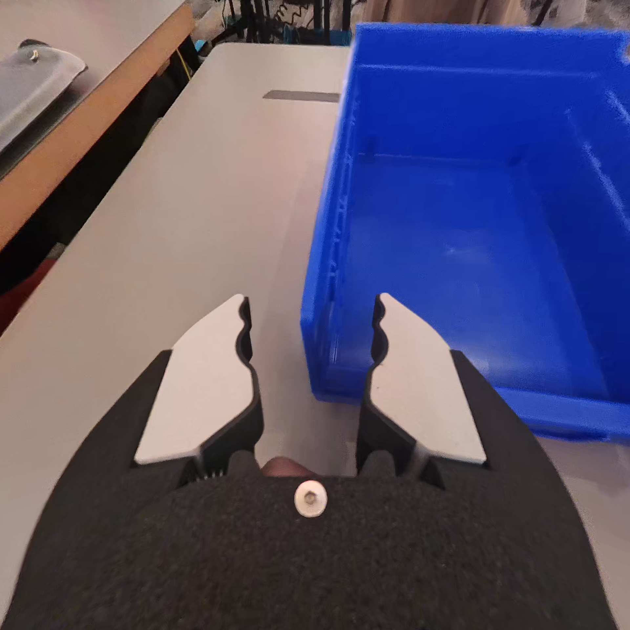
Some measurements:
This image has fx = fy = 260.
Okay, the spot at (296, 181) versus the spot at (341, 437): which one's closer to the camera? Use a full sentence.
Between the spot at (296, 181) and the spot at (341, 437), the lens is nearest to the spot at (341, 437).

Okay, the spot at (115, 568) versus the spot at (54, 469): which one's closer to the camera? Use a full sentence.
Between the spot at (115, 568) and the spot at (54, 469), the lens is nearest to the spot at (115, 568).

Okay, the spot at (544, 301) versus the spot at (548, 200): which one's closer to the camera? Use a full sentence.
Between the spot at (544, 301) and the spot at (548, 200), the lens is nearest to the spot at (544, 301).

How far is the spot at (341, 437) located from the spot at (287, 275)? Use a full sentence.
The actual distance between the spot at (341, 437) and the spot at (287, 275) is close to 13.3 cm.

How far does the camera sit from the spot at (287, 275)? Use a full sentence.
Judging by eye, the spot at (287, 275) is 22.8 cm from the camera.

What is the true 3D distance from the spot at (54, 469) to the spot at (115, 568)? Use a full sentence.
As the crow flies, the spot at (54, 469) to the spot at (115, 568) is 18.5 cm.

